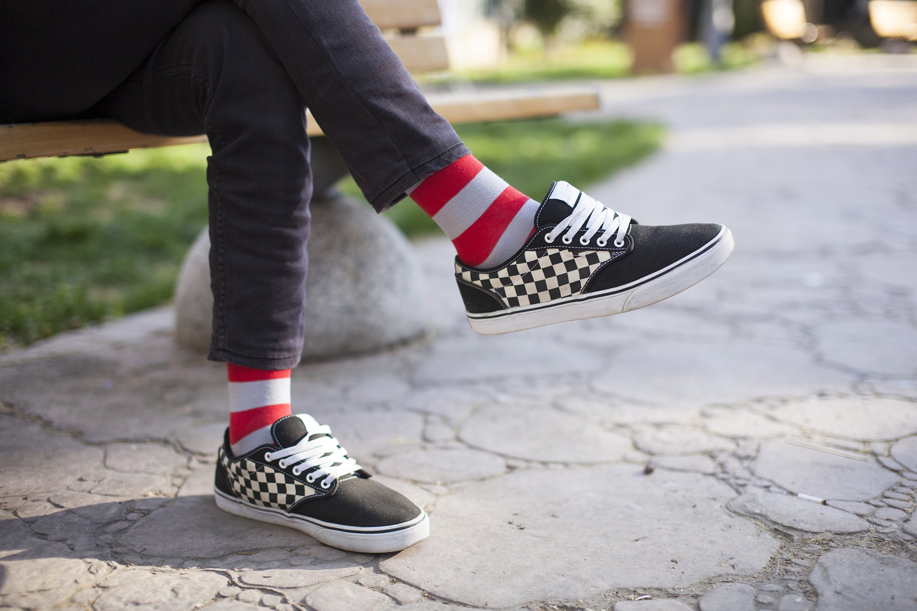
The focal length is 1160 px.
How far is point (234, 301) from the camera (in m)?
1.139
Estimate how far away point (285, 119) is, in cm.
114.1
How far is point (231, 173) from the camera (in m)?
1.135
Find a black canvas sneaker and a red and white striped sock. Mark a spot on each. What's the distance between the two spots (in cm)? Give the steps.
Black canvas sneaker: pixel (588, 266), depth ≈ 117.2 cm
Red and white striped sock: pixel (477, 211), depth ≈ 117.3 cm
Gap across the image ≈ 12.6 cm
Depth gap = 117.3 - 117.2 = 0.1 cm
Straight-line distance = √(gap across the image² + depth gap²) = √(12.6² + 0.1²) = 12.6 cm
